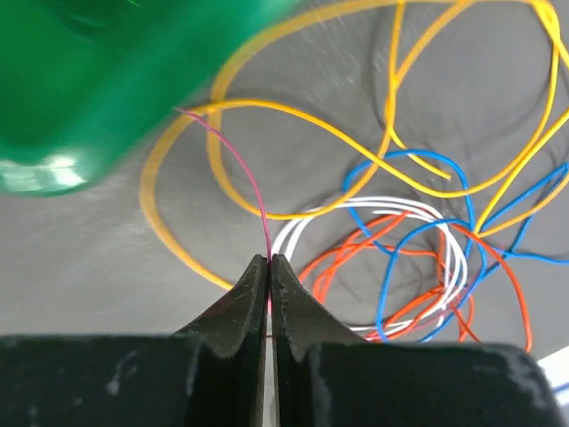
Depth comparison of the spot at <57, 44> and the spot at <56, 236>: the farther is the spot at <56, 236>.
